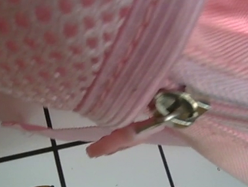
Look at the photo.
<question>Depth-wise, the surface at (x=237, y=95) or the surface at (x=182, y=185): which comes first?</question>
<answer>the surface at (x=237, y=95)</answer>
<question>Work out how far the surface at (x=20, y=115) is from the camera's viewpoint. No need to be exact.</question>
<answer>20cm</answer>
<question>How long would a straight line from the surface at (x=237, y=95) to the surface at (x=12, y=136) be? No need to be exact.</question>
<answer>17cm</answer>
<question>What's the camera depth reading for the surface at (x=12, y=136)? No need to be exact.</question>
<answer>19cm</answer>
